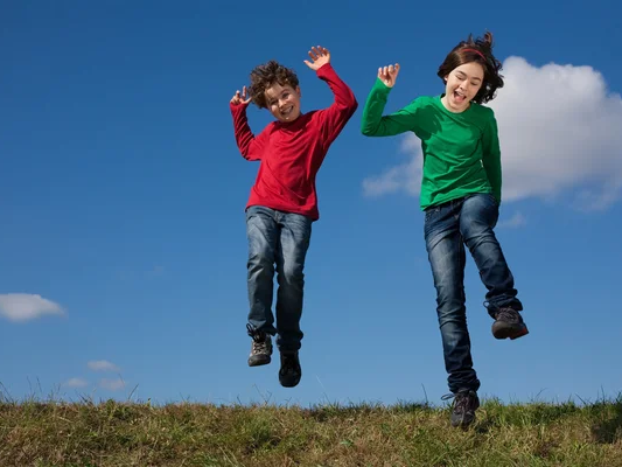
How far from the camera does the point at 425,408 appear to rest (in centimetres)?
794

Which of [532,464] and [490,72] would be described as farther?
[490,72]

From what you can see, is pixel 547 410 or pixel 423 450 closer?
pixel 423 450

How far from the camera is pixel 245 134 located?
27.9ft

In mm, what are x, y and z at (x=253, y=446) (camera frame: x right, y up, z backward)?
(-512, -1908, -6790)

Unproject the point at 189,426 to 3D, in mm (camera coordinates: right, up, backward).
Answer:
(-1150, -1830, -7178)

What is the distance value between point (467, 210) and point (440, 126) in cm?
92

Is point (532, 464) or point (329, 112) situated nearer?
point (532, 464)

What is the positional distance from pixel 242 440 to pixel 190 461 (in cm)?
50

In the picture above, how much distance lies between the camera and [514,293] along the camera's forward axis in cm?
638

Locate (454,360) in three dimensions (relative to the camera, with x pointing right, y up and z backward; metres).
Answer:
(1.26, -1.11, -6.66)

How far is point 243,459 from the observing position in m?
6.50

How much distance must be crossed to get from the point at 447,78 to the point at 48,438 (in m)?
4.99

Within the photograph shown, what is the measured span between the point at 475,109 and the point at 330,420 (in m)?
3.31

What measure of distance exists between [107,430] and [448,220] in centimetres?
370

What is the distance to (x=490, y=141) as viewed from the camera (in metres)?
7.13

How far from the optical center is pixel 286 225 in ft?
24.8

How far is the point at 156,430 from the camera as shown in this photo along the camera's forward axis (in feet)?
23.1

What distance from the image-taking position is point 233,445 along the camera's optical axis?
22.2 feet

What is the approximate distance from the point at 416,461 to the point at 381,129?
2.98 m

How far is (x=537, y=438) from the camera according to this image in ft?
22.0
